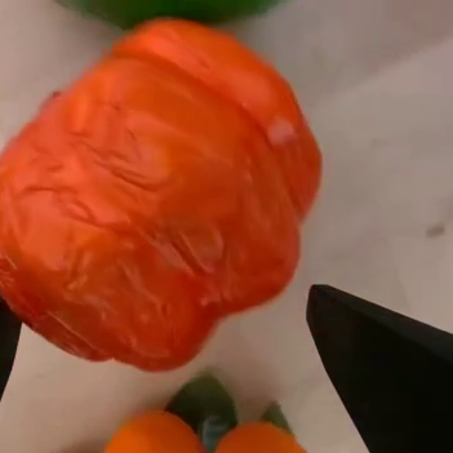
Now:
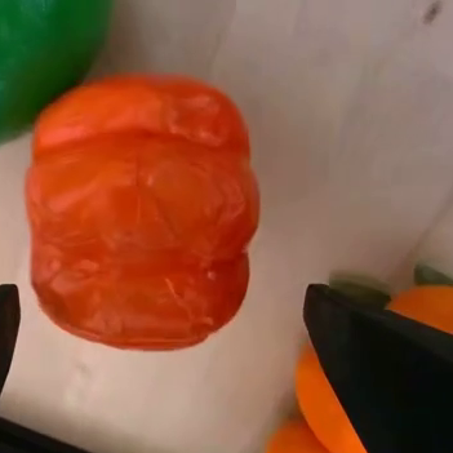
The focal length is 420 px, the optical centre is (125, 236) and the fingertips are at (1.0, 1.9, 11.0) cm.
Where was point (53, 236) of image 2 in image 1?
[93, 147]
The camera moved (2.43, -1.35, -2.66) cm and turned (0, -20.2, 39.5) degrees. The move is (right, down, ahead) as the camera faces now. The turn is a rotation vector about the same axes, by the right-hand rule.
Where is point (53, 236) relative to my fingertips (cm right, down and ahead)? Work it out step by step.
Same point in image 1: (93, 147)
Lens distortion: small
Without the rotation = (93, 147) rotated by (0, 20.2, -39.5) degrees = (181, 137)
Disparity in x = 181 - 53 = 128 px
Pixels from centre = 181 - 125 = 56 px
Depth = (focal length × move right - pixels from centre × move ahead) / disparity = (420 × 2.43 - 56 × (-2.66)) / 128 = (1020.6 - (-148.96)) / 128 = 1169.56 / 128 = 9.1 cm
Right of the camera = (x - centre x) × depth / focal length = (53 - 125) × 9.1 / 420 = -1.6 cm
Down from the camera = (y - centre y) × depth / focal length = (236 - 236) × 9.1 / 420 = 0.0 cm
From the fingertips = (right, down, depth) - fingertips = (-1.6, 0.0, 9.1) - (1.0, 1.9, 11.0) = (-2.6, -1.9, -1.9) cm
Between the fingers? no
